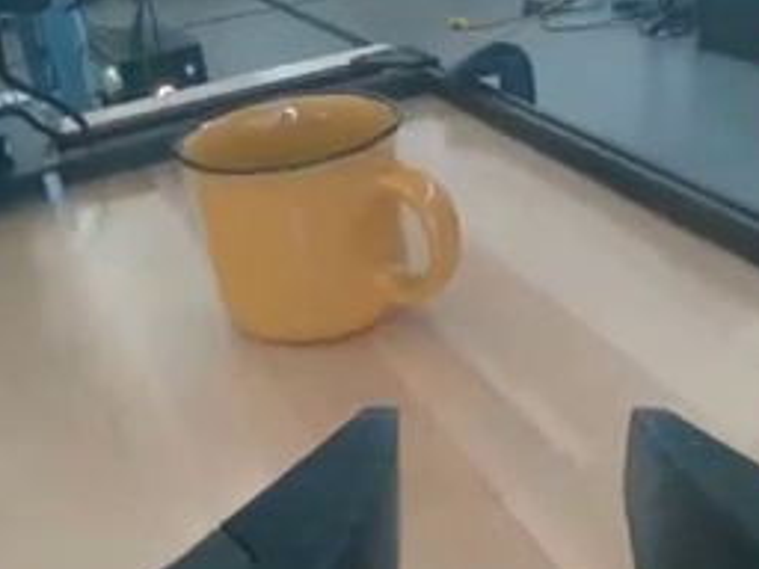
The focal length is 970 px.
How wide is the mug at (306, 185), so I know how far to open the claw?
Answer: About 0.109m, judging by the image.
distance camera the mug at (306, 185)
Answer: It's 0.424m away.
